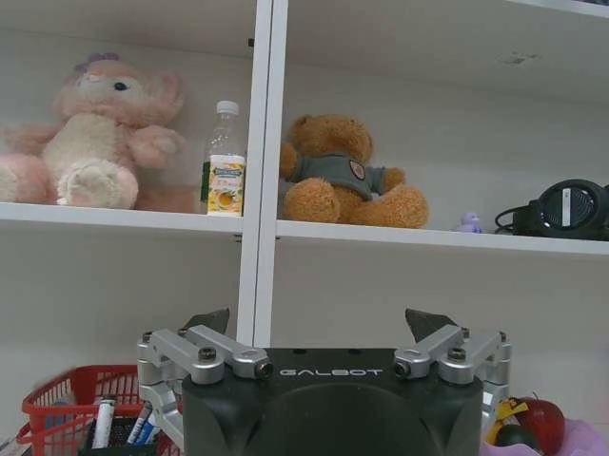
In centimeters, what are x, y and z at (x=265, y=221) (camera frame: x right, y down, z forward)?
(-3.9, -1.1, 43.0)

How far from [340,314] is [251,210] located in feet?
1.081

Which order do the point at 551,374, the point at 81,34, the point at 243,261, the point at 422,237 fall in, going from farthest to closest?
the point at 551,374, the point at 81,34, the point at 422,237, the point at 243,261

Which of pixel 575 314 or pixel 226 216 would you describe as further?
pixel 575 314

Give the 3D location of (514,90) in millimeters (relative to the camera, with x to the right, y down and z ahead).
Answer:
(435, -286, 751)

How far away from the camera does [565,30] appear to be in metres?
0.565

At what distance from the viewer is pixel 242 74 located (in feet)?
2.225

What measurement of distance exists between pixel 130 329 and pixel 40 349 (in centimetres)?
14.0

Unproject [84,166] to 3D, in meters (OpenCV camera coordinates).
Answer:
(-0.241, -0.072, 0.415)

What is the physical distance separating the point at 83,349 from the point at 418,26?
2.432 ft

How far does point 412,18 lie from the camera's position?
55.4cm

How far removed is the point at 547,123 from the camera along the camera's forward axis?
0.777 metres

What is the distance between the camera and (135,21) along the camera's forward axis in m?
0.586

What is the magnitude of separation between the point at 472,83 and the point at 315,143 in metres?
0.373

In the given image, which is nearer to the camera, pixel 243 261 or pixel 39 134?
pixel 243 261

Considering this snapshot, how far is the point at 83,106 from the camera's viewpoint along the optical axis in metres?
0.524

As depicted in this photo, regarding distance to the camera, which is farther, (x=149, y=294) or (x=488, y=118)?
(x=488, y=118)

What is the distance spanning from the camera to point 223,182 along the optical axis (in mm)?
457

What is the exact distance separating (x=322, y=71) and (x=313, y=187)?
35.3 centimetres

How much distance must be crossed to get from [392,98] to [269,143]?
0.389 m

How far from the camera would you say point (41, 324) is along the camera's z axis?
1.967 feet

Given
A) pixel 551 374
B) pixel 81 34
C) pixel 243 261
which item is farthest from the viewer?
pixel 551 374

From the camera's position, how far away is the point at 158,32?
615mm
